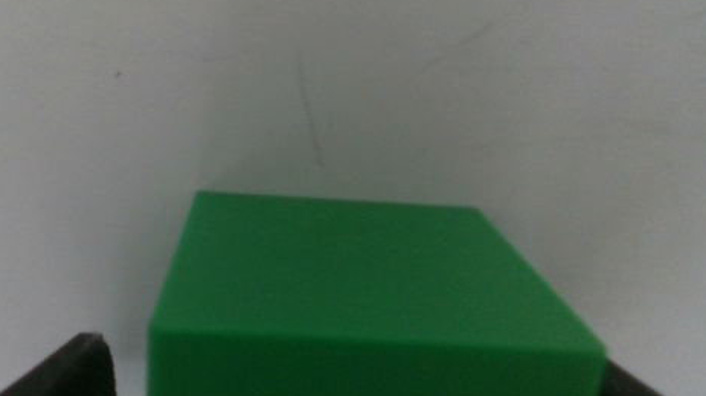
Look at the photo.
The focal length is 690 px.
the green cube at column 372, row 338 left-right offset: right by 0.4 cm
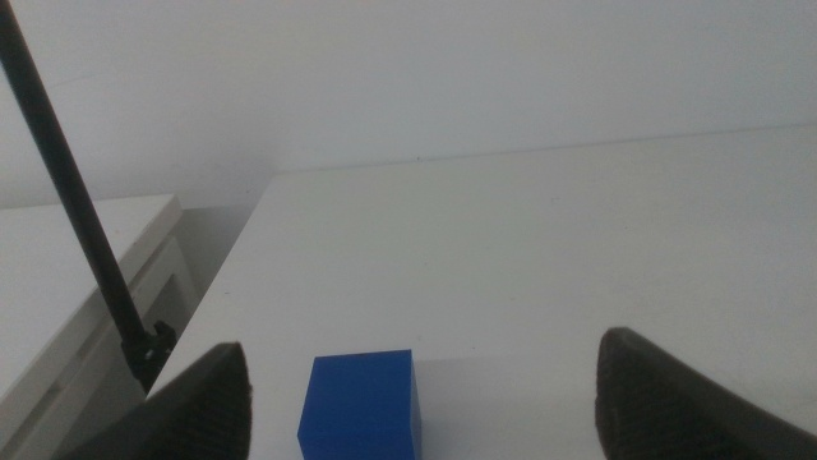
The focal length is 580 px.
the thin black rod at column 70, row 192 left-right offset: left by 25.4 cm
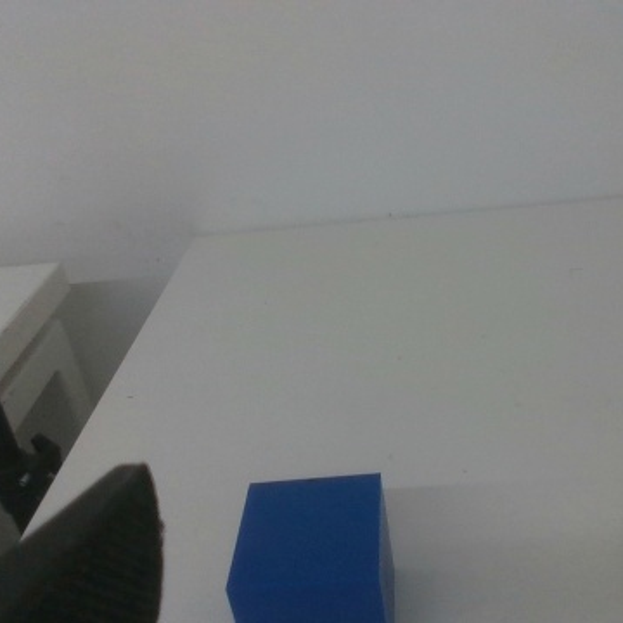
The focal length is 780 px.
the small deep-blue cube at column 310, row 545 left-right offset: left by 2.6 cm
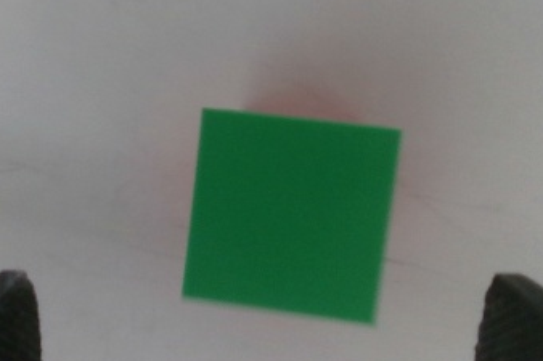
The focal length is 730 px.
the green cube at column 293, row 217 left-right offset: right by 1.2 cm
